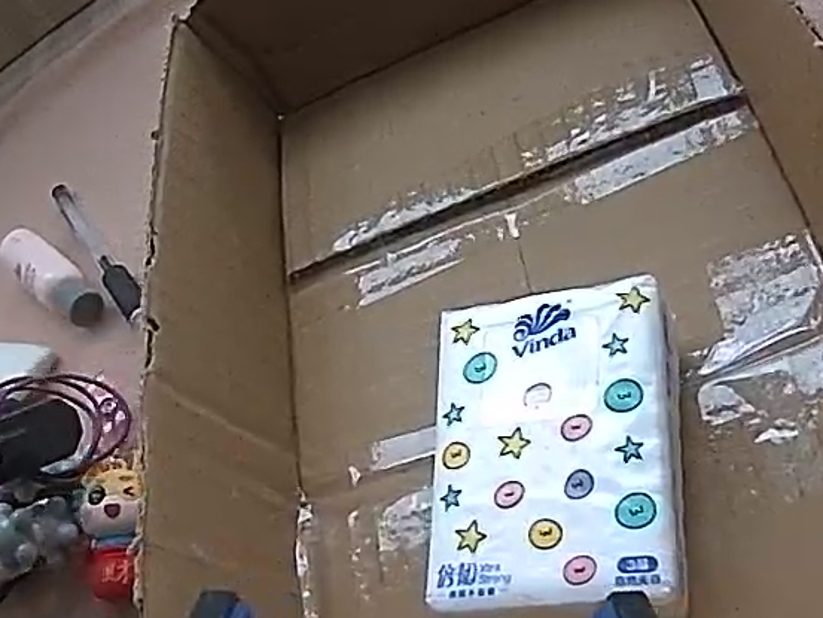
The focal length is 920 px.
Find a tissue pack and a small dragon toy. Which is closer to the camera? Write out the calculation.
Tissue pack: at (557, 456), depth ~ 18.9 cm
Small dragon toy: at (113, 523), depth ~ 27.7 cm
Depths: 18.9 < 27.7
Answer: tissue pack
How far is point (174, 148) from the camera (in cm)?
26.3
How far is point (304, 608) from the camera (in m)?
0.236
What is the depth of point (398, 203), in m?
0.287
